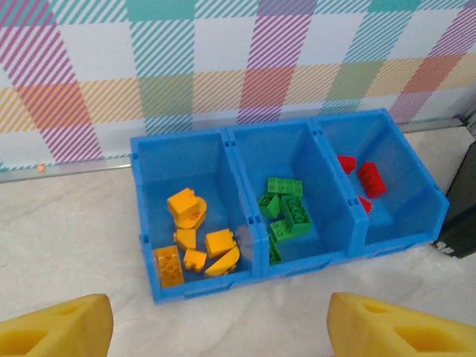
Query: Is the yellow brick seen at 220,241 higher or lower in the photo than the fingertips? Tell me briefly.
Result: In the photo, the yellow brick seen at 220,241 appears higher than the fingertips.
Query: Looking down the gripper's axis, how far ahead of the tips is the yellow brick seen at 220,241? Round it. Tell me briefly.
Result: 34 cm.
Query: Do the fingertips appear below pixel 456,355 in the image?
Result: No.
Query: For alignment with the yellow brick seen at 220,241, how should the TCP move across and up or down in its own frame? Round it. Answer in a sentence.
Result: It's 1 cm to the right and 21 cm down in the gripper's frame.
